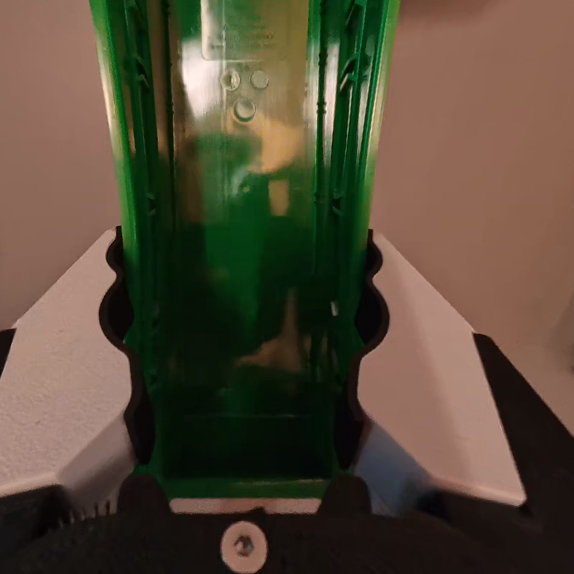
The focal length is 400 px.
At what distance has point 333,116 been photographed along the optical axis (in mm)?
163

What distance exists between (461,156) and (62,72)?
344 millimetres

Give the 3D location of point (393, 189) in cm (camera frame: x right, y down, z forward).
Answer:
(9.2, -8.8, 36.8)

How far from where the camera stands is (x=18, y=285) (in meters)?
0.346

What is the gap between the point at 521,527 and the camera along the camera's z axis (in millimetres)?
61

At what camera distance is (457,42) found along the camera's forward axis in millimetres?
337

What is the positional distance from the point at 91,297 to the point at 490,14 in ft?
1.277

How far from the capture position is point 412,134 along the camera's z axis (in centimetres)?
35.5

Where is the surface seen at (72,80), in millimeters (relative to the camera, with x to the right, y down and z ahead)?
(-176, -168, 302)

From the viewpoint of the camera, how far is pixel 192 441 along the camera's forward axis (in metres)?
0.185

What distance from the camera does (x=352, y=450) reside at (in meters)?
0.077

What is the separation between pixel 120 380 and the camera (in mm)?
74

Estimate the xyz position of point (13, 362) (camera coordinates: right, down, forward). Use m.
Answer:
(-0.054, 0.015, 0.075)

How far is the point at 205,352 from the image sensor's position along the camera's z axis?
200mm
